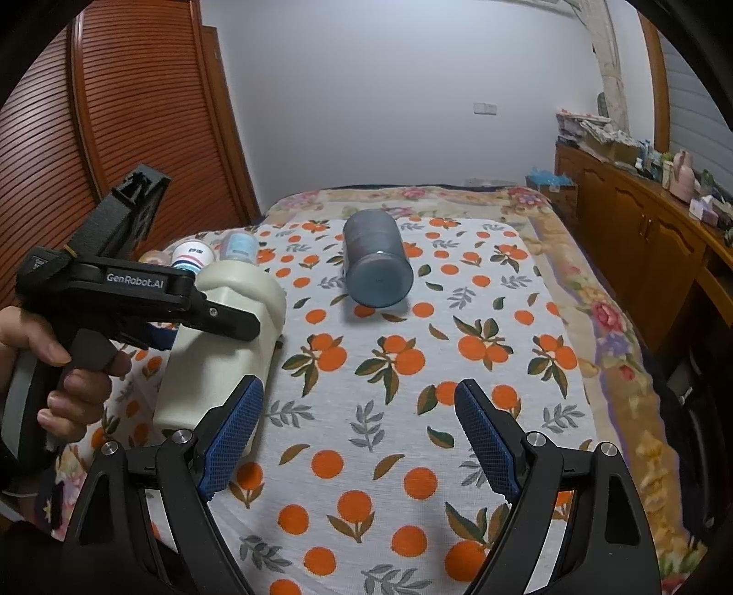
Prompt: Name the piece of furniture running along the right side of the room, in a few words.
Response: A long brown wooden cabinet

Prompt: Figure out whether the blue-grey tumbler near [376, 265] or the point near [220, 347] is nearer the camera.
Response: It looks like the point near [220, 347] is nearer.

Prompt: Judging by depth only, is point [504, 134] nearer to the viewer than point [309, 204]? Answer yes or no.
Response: no

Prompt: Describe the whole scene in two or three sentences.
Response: A table or bed in a room is covered with a white cloth printed with oranges and leaves, laid over a floral one. Several containers sit on it, and a hand on the left holds a black gripper marked GenRobot.AI next to a pale cream container. Behind are a plain wall, brown louvred doors on the left and a wooden cabinet cluttered with household items on the right.

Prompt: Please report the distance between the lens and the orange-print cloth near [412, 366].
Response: I'd estimate 21.5 centimeters.

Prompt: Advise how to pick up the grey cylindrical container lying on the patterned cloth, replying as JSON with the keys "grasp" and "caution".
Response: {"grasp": "Close the jaws across its rounded sides, near the middle of its length", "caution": "It is smooth and round, so grip it evenly to stop it rolling or slipping"}

